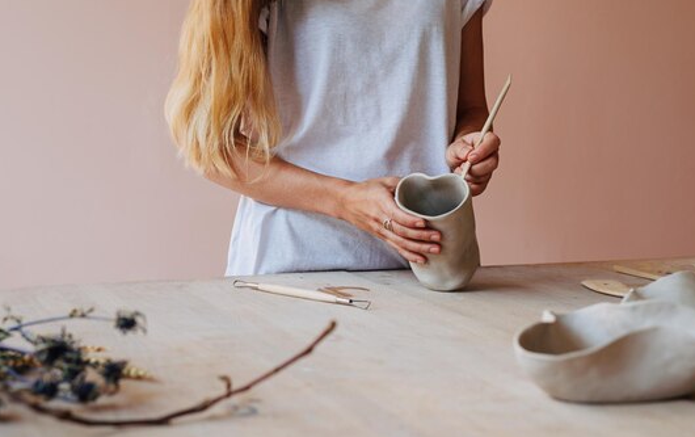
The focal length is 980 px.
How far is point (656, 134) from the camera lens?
3629 millimetres

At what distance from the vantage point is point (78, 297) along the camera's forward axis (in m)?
1.23

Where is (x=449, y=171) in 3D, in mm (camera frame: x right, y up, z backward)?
(168, 78, -1623)

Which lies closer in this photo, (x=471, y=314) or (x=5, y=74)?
(x=471, y=314)

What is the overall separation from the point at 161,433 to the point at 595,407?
0.35 metres

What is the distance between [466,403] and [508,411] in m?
0.04

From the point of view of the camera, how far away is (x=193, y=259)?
294cm

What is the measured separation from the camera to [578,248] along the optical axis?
3568 millimetres

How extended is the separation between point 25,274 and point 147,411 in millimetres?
2139

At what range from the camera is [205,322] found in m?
1.09

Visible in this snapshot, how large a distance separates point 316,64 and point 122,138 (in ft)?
4.38

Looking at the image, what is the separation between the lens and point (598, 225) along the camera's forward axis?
359 centimetres

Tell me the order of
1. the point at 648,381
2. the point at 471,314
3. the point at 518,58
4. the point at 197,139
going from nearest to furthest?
the point at 648,381, the point at 471,314, the point at 197,139, the point at 518,58

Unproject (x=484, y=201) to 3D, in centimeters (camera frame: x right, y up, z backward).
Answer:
(47, 6, -338)

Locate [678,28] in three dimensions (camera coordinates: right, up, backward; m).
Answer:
(1.22, 0.70, -3.62)

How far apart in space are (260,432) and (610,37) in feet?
10.1

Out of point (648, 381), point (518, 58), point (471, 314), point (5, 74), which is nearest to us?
point (648, 381)

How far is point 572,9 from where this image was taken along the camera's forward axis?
3.42m

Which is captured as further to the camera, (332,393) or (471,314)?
(471,314)

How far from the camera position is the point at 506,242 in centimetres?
342

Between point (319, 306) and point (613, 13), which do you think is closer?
point (319, 306)

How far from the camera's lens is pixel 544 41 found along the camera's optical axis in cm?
339

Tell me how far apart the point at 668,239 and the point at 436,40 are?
237 cm
